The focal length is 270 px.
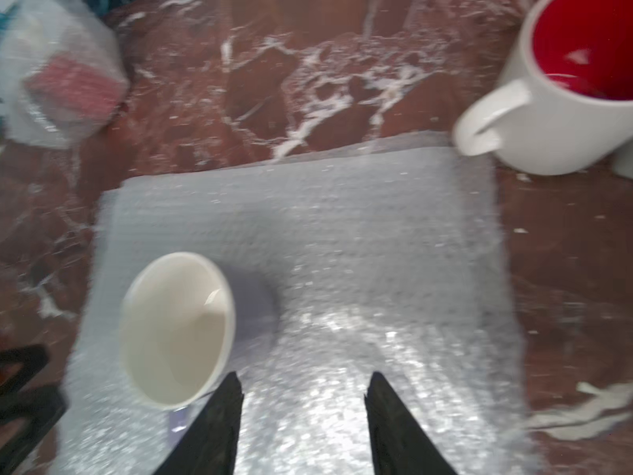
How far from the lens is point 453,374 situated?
198 millimetres

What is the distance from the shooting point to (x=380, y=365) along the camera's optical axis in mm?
210

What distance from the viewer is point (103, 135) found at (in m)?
0.363

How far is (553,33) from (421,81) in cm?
9.6

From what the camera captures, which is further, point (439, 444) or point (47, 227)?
point (47, 227)

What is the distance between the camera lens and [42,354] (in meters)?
0.186

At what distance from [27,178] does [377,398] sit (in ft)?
1.883

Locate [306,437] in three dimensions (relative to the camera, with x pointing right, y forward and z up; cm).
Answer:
(-0.8, 21.1, -14.6)

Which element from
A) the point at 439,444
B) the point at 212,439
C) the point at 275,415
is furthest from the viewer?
the point at 275,415

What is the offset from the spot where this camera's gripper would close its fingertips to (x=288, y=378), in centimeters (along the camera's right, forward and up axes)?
(-2.0, 12.9, -6.0)

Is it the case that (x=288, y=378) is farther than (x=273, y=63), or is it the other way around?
(x=273, y=63)

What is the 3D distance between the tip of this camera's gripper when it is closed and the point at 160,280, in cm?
13.8

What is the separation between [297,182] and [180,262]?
0.132m

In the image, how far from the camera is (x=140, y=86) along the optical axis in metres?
0.364

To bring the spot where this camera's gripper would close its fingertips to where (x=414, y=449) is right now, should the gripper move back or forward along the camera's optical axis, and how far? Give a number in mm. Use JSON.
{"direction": "back", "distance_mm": 31}

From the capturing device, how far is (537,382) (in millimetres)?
187

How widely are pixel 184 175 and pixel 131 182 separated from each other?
0.278ft

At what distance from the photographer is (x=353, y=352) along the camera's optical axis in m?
0.217

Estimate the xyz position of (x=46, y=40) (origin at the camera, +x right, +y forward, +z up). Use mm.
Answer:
(-302, 277, 205)

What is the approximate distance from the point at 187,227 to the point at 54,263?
0.211m

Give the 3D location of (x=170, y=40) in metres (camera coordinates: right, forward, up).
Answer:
(-0.211, 0.368, 0.264)

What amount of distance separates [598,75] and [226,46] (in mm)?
366

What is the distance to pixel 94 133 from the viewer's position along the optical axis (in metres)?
0.365

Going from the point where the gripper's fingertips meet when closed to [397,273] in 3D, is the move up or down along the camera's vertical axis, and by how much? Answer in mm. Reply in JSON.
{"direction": "up", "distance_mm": 22}

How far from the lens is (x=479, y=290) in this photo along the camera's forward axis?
0.676 feet

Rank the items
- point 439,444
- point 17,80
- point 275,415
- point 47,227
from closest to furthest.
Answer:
point 439,444
point 275,415
point 17,80
point 47,227

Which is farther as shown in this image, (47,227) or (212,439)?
(47,227)
